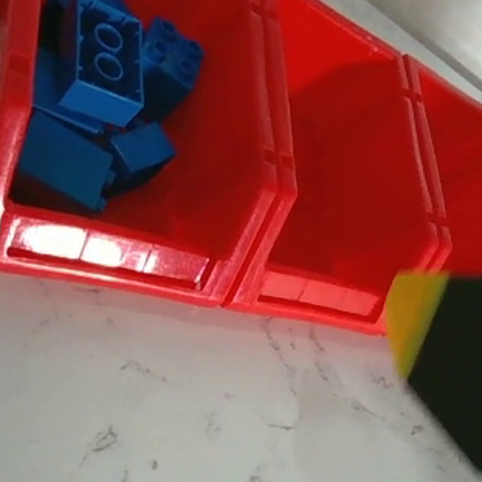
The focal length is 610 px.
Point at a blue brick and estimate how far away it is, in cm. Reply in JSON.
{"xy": [59, 157], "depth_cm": 26.0}
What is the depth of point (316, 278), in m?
0.325
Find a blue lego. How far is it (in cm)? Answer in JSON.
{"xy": [172, 58], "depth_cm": 31.1}
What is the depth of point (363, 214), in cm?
38.6
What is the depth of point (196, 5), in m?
0.323
